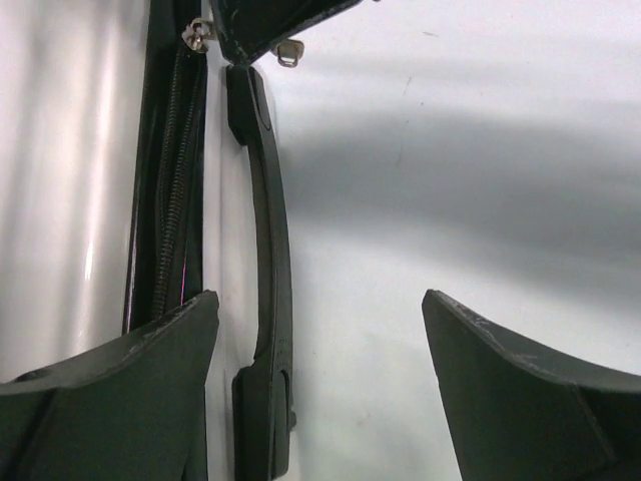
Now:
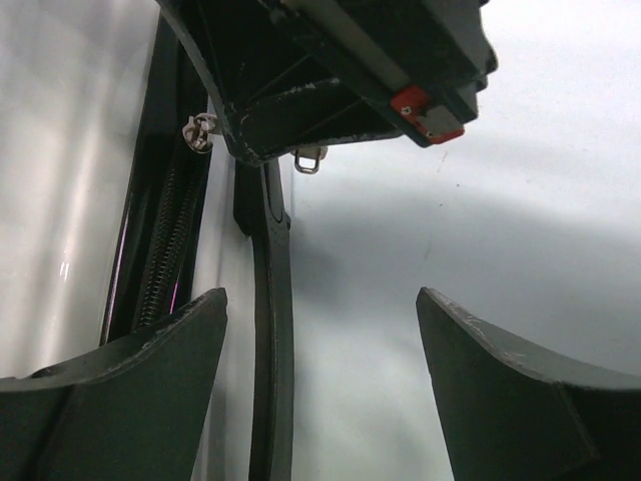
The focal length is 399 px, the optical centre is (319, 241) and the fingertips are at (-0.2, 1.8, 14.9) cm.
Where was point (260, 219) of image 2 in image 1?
[253, 124]
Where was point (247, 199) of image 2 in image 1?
[239, 110]
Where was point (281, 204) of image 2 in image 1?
[268, 114]
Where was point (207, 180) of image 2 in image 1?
[206, 92]
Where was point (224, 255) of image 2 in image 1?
[224, 167]
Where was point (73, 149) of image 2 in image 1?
[97, 62]
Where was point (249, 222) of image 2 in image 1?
[242, 129]
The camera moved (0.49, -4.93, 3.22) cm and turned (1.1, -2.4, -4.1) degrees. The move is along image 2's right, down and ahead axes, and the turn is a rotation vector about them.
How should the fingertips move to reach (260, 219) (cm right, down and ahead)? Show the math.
In image 1: (253, 124)
Lens distortion: small
With the camera's turn undone = (253, 124) rotated by (-1.1, 2.4, 4.1) degrees = (279, 129)
Parallax in y = 129 - 219 = -90 px
Pixels from centre = 129 - 241 = -112 px
Depth = (focal length * move down - pixels from centre * move ahead) / parallax = (399 * (-4.93) - (-112) * 3.22) / (-90) = (-1967.07 - (-360.64)) / (-90) = -1606.43 / (-90) = 17.8 cm
Right of the camera = (x - centre x) * depth / focal length = (260 - 319) * 17.8 / 399 = -2.6 cm
Down from the camera = (y - centre y) * depth / focal length = (219 - 241) * 17.8 / 399 = -1.0 cm
From the fingertips = (right, down, depth) - fingertips = (-2.6, -1.0, 17.8) - (-0.2, 1.8, 14.9) = (-2.4, -2.8, 2.9) cm
Would the fingertips close on that exact spot? no
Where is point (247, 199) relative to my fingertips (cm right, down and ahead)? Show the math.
In image 1: (239, 110)
Lens distortion: small
With the camera's turn undone = (239, 110) rotated by (-1.1, 2.4, 4.1) degrees = (266, 115)
Parallax in y = 115 - 199 = -84 px
Pixels from centre = 115 - 241 = -126 px
Depth = (focal length * move down - pixels from centre * move ahead) / parallax = (399 * (-4.93) - (-126) * 3.22) / (-84) = (-1967.07 - (-405.72)) / (-84) = -1561.35 / (-84) = 18.6 cm
Right of the camera = (x - centre x) * depth / focal length = (247 - 319) * 18.6 / 399 = -3.4 cm
Down from the camera = (y - centre y) * depth / focal length = (199 - 241) * 18.6 / 399 = -2.0 cm
From the fingertips = (right, down, depth) - fingertips = (-3.4, -2.0, 18.6) - (-0.2, 1.8, 14.9) = (-3.2, -3.8, 3.7) cm
Would the fingertips close on that exact spot? no
